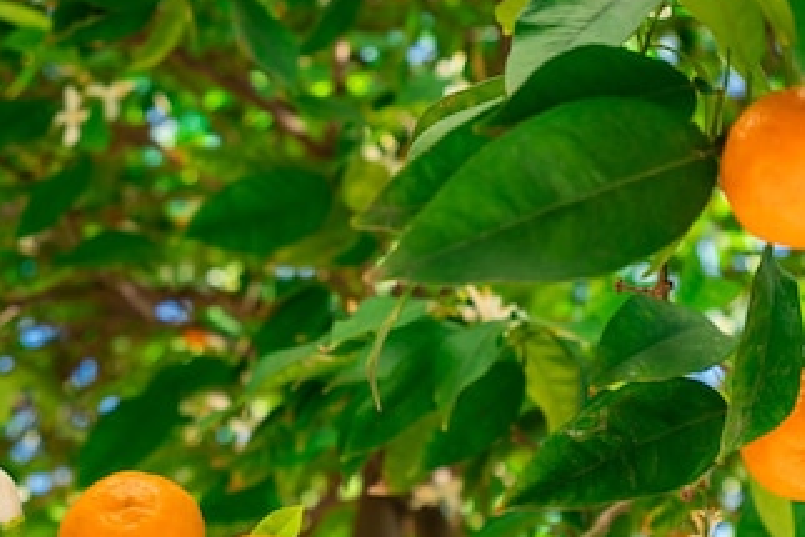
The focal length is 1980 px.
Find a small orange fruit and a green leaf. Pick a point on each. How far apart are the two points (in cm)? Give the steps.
Small orange fruit: at (803, 168), depth ≈ 63.5 cm
Green leaf: at (563, 198), depth ≈ 63.3 cm
Gap across the image ≈ 7.8 cm
Depth gap = 63.5 − 63.3 = 0.2 cm
Total distance = √(gap across the image² + depth gap²) = √(7.8² + 0.2²) = 7.8 cm
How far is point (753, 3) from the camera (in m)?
0.655
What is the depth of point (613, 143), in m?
0.642
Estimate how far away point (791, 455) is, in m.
0.764
